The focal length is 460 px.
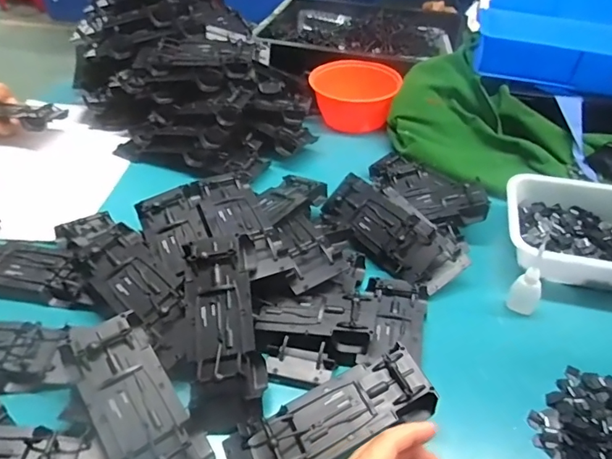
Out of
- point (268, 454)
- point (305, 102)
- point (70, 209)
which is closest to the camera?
point (268, 454)

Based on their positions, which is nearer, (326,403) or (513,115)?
(326,403)

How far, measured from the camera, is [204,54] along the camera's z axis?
0.784 metres

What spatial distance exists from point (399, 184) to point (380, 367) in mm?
339

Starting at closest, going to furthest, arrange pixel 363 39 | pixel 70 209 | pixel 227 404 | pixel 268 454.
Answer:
pixel 268 454 → pixel 227 404 → pixel 70 209 → pixel 363 39

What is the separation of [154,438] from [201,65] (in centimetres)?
57.1

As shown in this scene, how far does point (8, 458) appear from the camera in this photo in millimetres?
414

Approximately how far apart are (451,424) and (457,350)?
98mm

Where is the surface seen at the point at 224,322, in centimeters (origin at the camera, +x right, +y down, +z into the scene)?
(-8.0, 9.5, 47.8)

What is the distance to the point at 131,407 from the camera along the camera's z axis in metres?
0.436

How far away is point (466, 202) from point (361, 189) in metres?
0.147

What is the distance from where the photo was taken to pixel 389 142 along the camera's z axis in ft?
2.700

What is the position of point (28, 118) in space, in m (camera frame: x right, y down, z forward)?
(-0.441, -0.178, 0.803)

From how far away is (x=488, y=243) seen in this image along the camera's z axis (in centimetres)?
64.5

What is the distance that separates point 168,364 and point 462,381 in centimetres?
30.2

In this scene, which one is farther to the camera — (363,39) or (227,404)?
(363,39)

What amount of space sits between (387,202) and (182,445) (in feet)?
1.238

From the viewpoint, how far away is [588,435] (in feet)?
1.326

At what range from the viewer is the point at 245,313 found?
0.477 metres

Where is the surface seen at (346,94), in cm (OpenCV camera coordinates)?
(8.0, -25.5, 88.5)

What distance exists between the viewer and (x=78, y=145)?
848 mm

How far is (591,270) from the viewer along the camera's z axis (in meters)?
0.533

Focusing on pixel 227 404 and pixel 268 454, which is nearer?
pixel 268 454
